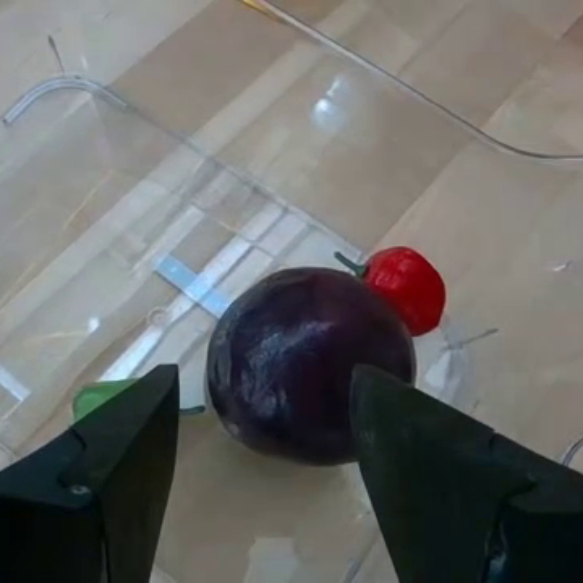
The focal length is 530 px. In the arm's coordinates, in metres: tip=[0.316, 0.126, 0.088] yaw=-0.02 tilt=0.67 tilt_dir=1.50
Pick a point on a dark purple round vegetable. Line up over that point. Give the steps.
Dark purple round vegetable: pixel (308, 326)
Going straight down, the gripper lands at: (252, 412)
Offset right in the picture ≈ 0.017 m
Offset up in the picture ≈ 0.023 m
Picture right, in the arm's axes = (cos(yaw), sin(yaw)) = (cos(-0.02), sin(-0.02)) = (1.000, -0.020)
Picture up, in the arm's axes = (-sin(yaw), cos(yaw)) = (0.020, 1.000)
Move = offset right × picture right + offset up × picture up = 0.017 × (1.000, -0.020) + 0.023 × (0.020, 1.000) = (0.017, 0.023) m
Goal = tip + move = (0.316, 0.126) + (0.017, 0.023) = (0.333, 0.149) m
Length of the move = √(0.017² + 0.023²) = 0.029 m
Lined up already (within 0.02 m)? 0.029 ≥ 0.02, so no
